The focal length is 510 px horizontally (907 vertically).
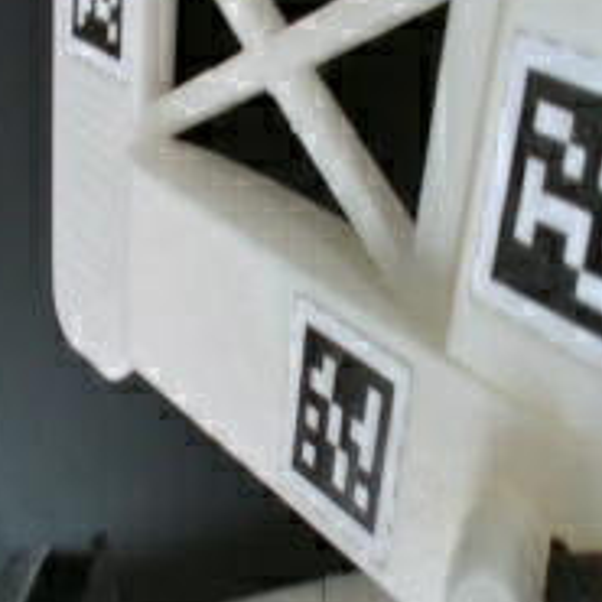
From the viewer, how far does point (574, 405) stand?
0.092 m

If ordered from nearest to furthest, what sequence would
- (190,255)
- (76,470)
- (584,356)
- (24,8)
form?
1. (584,356)
2. (190,255)
3. (24,8)
4. (76,470)

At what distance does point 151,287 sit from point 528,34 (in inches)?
3.73

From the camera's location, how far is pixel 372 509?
9.9cm

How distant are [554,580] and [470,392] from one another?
0.94 inches

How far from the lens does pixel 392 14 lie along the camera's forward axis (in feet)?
0.342

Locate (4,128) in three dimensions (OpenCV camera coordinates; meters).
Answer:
(-0.092, -0.030, 0.160)

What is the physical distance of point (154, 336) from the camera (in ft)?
0.452

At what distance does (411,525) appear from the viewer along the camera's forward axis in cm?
9.4

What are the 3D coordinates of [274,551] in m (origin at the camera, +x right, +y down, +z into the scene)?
(-0.010, 0.053, 0.193)

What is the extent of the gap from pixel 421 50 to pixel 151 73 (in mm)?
72

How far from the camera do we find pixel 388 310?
10.9cm

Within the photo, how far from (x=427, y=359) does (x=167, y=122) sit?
7.5 centimetres

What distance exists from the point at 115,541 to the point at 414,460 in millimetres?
137

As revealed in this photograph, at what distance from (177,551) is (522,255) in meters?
0.144

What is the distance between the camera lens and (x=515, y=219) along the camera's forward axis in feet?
0.306

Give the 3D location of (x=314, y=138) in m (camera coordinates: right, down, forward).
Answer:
(0.003, -0.020, 0.115)

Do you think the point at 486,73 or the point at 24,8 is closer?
the point at 486,73

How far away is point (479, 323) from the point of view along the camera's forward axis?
9.8 centimetres

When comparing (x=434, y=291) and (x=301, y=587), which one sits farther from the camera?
(x=301, y=587)

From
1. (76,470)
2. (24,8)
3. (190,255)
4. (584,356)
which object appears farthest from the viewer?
(76,470)

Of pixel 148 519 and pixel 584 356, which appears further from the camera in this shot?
pixel 148 519

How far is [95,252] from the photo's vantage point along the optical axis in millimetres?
144
